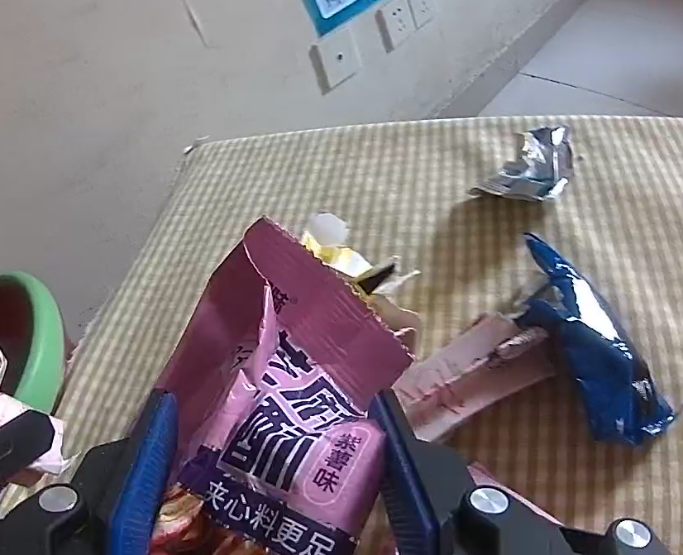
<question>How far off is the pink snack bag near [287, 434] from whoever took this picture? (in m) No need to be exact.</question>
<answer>0.10 m</answer>
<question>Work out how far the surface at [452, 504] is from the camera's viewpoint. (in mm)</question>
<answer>78 mm</answer>
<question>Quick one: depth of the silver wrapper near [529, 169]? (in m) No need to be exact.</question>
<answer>0.31 m</answer>
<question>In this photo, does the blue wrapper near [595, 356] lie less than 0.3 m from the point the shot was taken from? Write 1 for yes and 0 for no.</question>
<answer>1</answer>
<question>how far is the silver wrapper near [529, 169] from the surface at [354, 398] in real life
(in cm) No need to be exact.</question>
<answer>25 cm</answer>
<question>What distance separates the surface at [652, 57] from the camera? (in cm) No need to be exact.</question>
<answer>120 cm</answer>
